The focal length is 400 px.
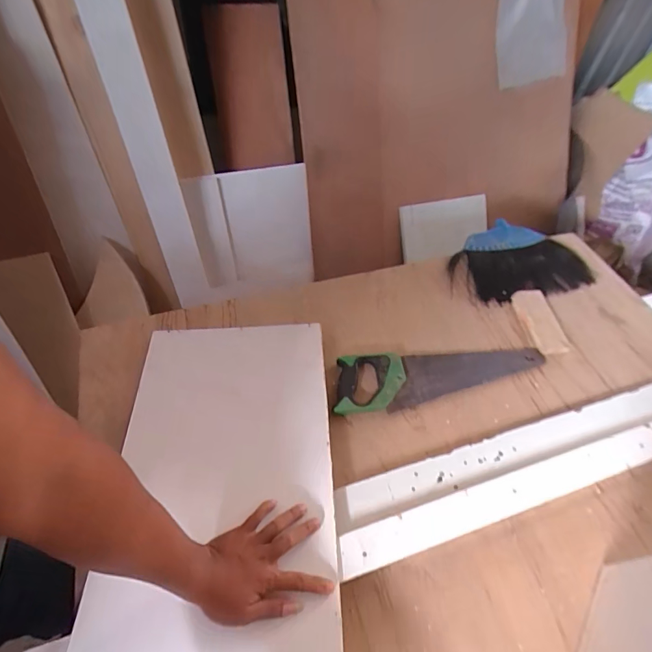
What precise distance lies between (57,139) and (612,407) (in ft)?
4.73

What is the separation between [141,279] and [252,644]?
1.13 meters

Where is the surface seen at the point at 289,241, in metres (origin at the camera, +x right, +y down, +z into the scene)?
(-0.131, -0.301, 1.446)

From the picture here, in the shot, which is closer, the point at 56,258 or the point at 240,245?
the point at 56,258

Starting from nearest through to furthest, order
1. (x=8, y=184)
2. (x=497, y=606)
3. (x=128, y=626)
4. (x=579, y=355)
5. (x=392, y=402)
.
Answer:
(x=128, y=626)
(x=497, y=606)
(x=392, y=402)
(x=579, y=355)
(x=8, y=184)

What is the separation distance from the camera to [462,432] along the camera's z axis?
718mm

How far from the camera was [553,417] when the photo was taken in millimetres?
712

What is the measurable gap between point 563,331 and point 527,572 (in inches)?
18.59

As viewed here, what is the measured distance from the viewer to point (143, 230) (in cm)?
121.6

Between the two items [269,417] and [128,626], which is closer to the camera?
[128,626]

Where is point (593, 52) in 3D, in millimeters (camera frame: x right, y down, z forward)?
(1074, -1100, 1622)

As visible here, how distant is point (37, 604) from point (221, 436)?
13.44 inches

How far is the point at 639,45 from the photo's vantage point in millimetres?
1717

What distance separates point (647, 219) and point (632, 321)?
1136 millimetres

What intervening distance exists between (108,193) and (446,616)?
127.6cm

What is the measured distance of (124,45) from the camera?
97.6 cm

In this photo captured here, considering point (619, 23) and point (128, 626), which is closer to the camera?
point (128, 626)

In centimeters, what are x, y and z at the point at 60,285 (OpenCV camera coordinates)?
(-75.6, -11.5, 114.7)

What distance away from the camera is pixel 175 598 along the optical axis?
506 millimetres

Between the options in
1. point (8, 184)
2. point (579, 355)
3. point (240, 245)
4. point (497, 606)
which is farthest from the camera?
point (240, 245)

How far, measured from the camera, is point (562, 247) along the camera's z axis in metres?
0.95

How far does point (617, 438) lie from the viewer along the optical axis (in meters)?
0.68

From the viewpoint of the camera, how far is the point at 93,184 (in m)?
1.15
